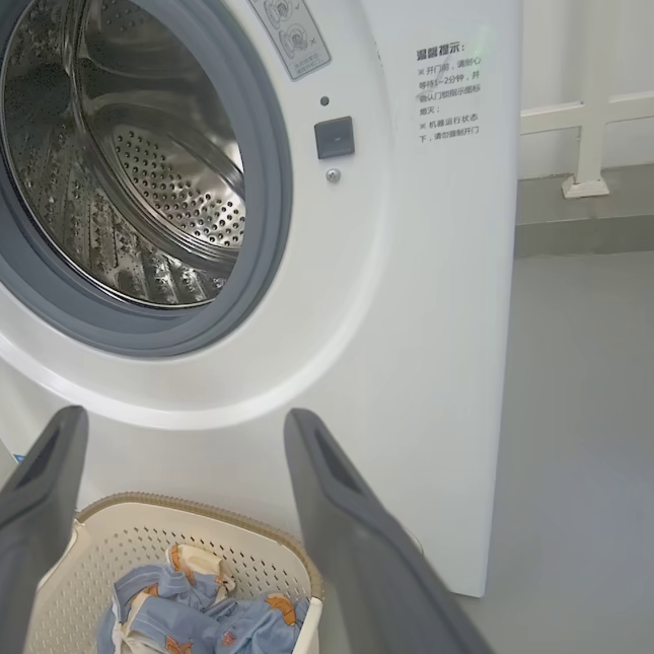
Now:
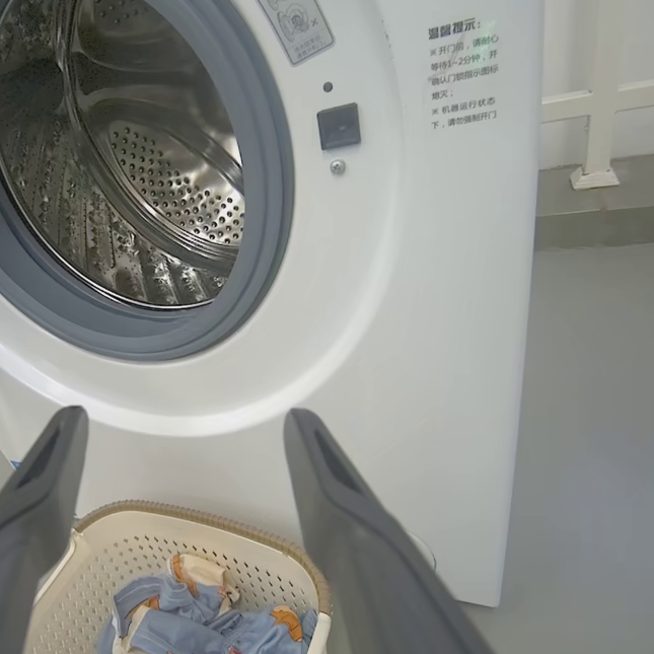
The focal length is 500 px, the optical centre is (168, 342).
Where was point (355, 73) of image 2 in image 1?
[350, 89]
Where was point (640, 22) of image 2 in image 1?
[631, 36]
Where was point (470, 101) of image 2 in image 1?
[455, 117]
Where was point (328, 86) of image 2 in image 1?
[324, 100]
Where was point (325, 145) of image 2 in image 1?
[322, 155]
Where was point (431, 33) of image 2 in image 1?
[419, 55]
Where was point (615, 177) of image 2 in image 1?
[606, 187]
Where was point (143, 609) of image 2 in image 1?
[142, 596]
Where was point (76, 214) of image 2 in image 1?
[80, 215]
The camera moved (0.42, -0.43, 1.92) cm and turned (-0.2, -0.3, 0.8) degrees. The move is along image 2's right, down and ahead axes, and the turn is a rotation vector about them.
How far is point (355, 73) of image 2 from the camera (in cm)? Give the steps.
In image 1: (350, 89)
Lens distortion: small
Corrected for the turn = (350, 89) rotated by (0.2, 0.3, -0.8) degrees = (350, 84)
Parallax in y = 84 − 73 = 11 px
Pixels from centre = 84 − 342 = -258 px
Depth = (focal length × move down − pixels from centre × move ahead) / parallax = (500 × (-0.43) − (-258) × 1.92) / 11 = (-215 − (-495.36)) / 11 = 280.36 / 11 = 25.5 cm
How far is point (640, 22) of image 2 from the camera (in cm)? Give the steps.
In image 1: (631, 36)
Lens distortion: too large to triangulate
Depth ≈ 74.3 cm
